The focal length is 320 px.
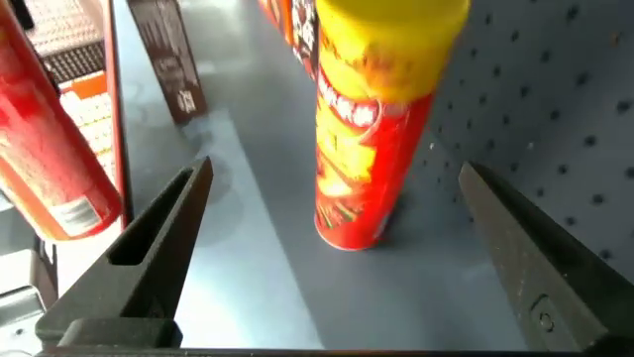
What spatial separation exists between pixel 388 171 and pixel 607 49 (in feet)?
0.430

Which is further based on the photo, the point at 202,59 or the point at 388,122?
the point at 202,59

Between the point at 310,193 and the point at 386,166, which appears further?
the point at 310,193

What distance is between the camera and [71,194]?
23.3 centimetres

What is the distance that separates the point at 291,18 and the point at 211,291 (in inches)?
14.56

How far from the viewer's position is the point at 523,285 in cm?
8.6

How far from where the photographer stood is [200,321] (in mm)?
265

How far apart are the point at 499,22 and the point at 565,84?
64 mm

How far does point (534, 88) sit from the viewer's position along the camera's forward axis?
21.4 centimetres

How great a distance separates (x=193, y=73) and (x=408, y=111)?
0.957 ft

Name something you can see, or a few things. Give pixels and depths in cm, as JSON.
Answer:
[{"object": "can", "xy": [371, 129], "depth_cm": 17.2}]

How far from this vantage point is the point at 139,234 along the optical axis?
86 mm

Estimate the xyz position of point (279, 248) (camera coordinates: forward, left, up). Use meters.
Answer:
(0.308, 0.034, -0.068)

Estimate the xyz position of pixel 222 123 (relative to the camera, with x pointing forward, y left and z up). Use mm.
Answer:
(415, 119, 69)

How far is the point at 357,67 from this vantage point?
0.142 m

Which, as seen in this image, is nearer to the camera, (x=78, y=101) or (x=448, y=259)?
(x=448, y=259)

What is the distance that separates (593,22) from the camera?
172mm

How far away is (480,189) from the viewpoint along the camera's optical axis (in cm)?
10.8
